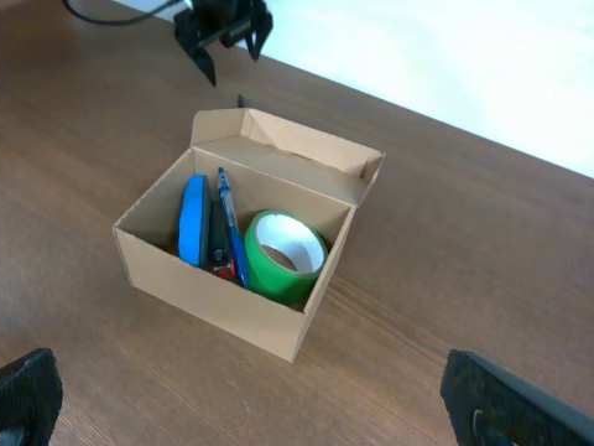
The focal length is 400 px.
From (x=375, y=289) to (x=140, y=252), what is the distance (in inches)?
10.20

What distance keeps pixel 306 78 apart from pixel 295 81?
0.080 feet

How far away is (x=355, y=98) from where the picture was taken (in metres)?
0.73

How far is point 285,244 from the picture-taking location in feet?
1.48

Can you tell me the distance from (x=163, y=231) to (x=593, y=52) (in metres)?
0.59

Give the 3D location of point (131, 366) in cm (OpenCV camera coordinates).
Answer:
(-15.9, 13.7, 37.0)

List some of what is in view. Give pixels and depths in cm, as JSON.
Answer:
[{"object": "blue pen", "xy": [225, 203], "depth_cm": 41.7}]

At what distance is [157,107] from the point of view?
2.117 feet

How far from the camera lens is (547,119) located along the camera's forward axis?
631mm

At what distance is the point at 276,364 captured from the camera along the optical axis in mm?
391

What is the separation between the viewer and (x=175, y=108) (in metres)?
0.65

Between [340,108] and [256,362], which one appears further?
[340,108]

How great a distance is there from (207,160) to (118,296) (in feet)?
0.58

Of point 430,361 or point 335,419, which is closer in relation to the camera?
point 335,419

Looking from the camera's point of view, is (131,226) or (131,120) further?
(131,120)

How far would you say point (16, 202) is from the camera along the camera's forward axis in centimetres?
48.0

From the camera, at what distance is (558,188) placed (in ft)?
2.04

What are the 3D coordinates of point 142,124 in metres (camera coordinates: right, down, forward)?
(-0.244, -0.156, 0.611)
